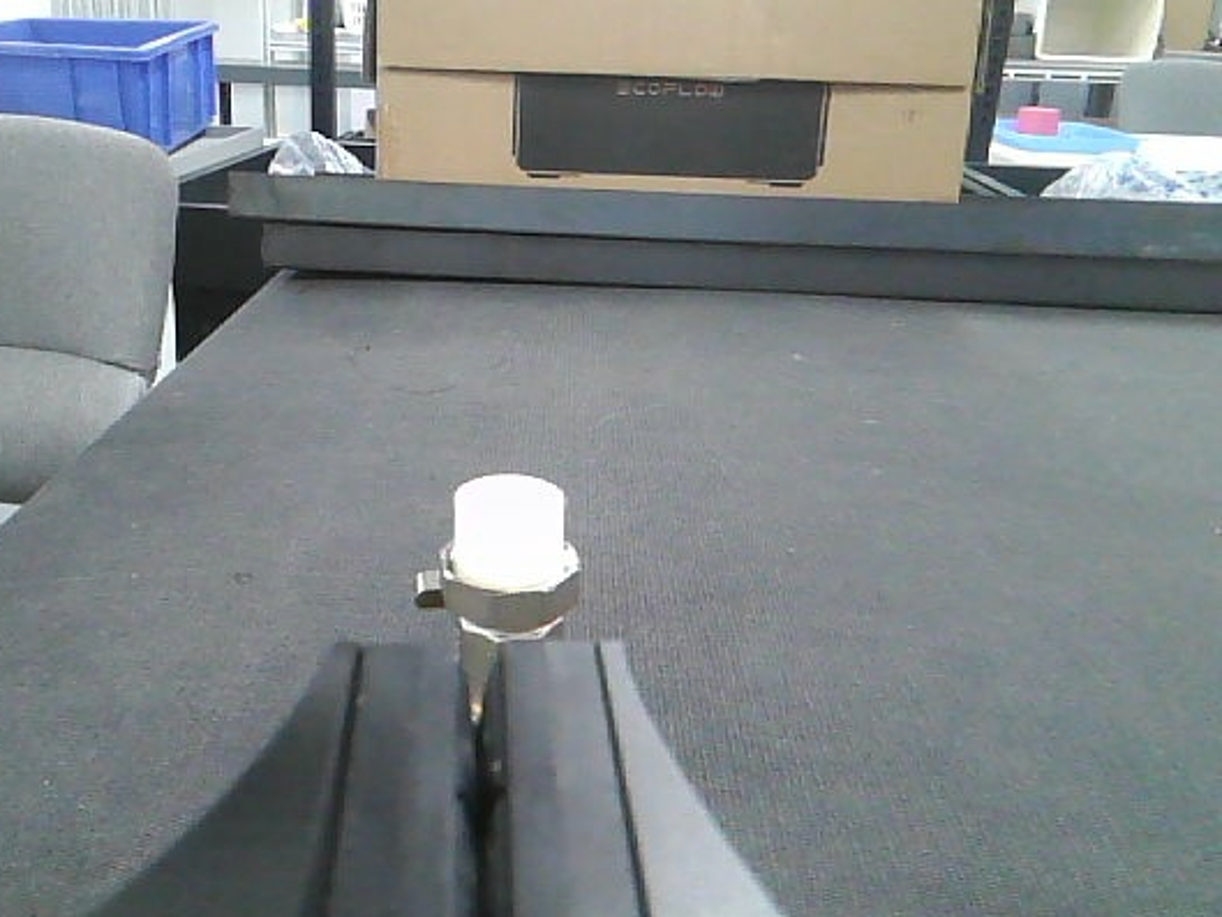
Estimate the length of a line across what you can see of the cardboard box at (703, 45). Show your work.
True span ≈ 52.2 cm
Edge pixels: (371, 36), (978, 54)
Apparent span = √((978 − 371)² + (54 − 36)²) = 607 px
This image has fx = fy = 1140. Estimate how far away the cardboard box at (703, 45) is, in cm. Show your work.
Depth = focal length × true span ÷ apparent span = 1140 × 52.2 ÷ 607 = 98.0 cm
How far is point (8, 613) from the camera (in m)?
0.435
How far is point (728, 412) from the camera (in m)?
0.654
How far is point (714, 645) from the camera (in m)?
0.421
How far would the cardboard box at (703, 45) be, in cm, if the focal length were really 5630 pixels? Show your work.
Depth = focal length × true span ÷ apparent span = 5630 × 52.2 ÷ 607 = 484.2 cm
